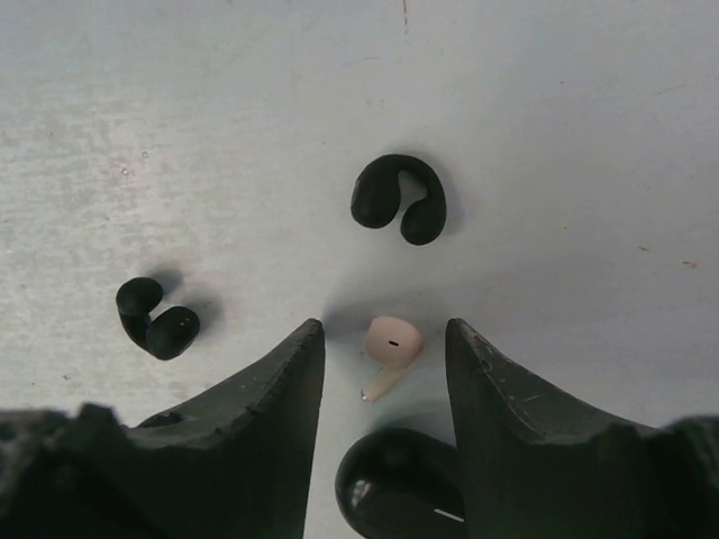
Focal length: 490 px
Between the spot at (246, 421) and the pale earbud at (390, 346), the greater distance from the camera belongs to the pale earbud at (390, 346).
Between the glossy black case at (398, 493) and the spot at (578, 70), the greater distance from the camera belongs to the glossy black case at (398, 493).
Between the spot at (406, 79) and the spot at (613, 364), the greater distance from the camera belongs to the spot at (613, 364).
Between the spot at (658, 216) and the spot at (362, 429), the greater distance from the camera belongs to the spot at (362, 429).
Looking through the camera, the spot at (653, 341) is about 145 millimeters away.
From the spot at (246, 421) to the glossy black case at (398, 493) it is 89 millimeters.
